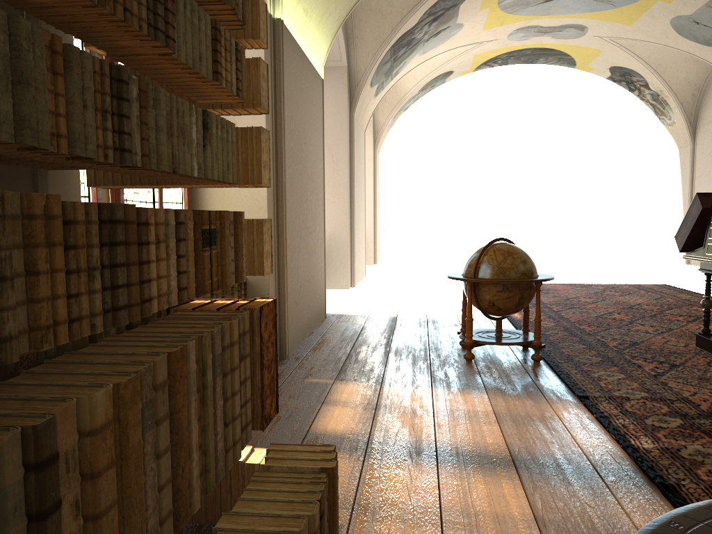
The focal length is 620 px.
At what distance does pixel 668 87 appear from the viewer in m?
20.7

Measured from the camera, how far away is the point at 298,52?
815 centimetres

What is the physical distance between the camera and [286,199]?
7354 mm

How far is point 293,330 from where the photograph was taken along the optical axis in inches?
311

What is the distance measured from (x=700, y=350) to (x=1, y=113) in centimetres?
826

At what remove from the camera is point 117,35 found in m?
1.69

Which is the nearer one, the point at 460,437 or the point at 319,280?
the point at 460,437

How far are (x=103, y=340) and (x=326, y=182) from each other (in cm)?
1282

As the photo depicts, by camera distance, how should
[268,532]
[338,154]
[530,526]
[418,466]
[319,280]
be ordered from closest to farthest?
[268,532]
[530,526]
[418,466]
[319,280]
[338,154]

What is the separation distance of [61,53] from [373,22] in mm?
13505

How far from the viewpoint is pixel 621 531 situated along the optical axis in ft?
10.8

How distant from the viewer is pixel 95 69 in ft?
5.16

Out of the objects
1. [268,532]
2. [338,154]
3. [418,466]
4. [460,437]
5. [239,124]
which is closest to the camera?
[268,532]

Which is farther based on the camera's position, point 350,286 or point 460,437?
point 350,286

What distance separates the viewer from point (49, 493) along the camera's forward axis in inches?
49.1

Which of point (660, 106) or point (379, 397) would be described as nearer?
point (379, 397)

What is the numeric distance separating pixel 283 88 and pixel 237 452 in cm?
558

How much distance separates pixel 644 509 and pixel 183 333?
9.41ft

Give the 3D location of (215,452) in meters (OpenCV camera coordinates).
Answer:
(-0.52, 0.64, 2.28)

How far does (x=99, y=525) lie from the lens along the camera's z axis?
4.76ft

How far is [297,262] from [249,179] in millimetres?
5347

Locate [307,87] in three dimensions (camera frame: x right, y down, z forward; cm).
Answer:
(-69, -275, 881)

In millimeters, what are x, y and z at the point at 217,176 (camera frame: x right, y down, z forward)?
(-543, -406, 2427)
